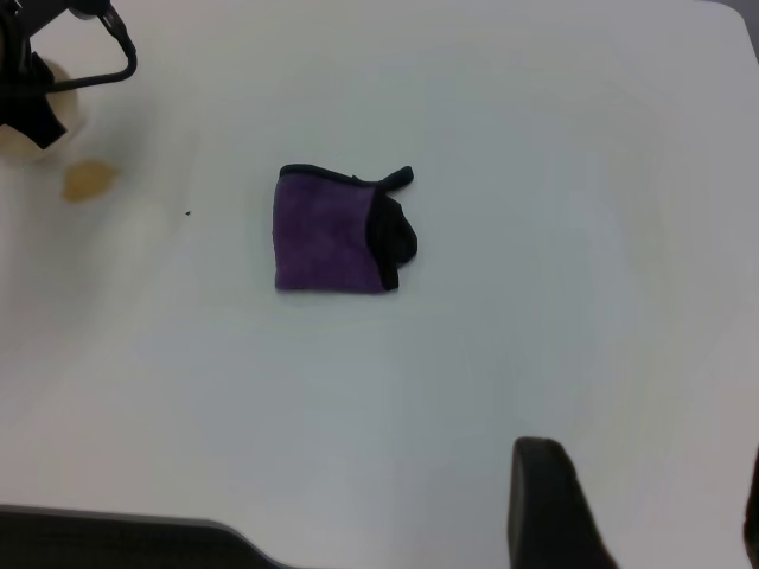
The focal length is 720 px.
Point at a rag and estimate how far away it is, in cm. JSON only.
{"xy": [338, 230], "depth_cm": 56.9}
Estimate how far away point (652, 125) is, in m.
0.66
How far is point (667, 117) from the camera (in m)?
0.67
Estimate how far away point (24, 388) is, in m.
0.51
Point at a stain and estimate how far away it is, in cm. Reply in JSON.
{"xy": [90, 181], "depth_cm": 60.6}
